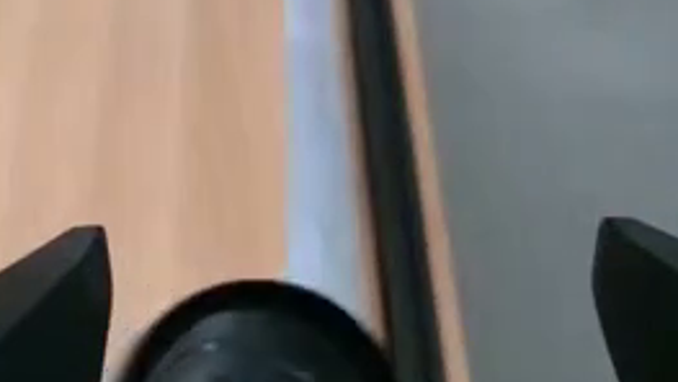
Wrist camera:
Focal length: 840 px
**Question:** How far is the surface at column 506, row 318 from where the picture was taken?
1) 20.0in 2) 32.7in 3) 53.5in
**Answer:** 3

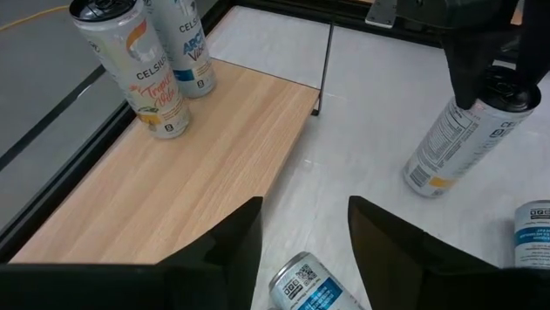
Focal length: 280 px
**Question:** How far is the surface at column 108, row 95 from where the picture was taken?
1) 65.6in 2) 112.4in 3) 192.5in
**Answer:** 1

